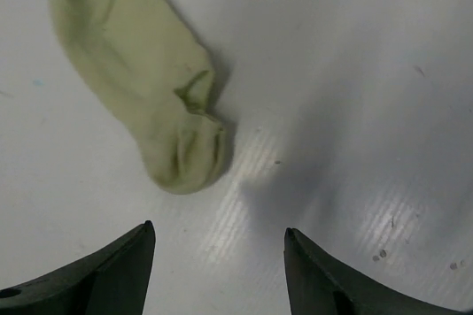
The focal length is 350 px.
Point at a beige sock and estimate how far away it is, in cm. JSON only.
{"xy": [126, 42], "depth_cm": 22.5}
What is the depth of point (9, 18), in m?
0.26
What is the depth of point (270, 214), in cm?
22.5
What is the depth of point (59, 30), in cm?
21.0
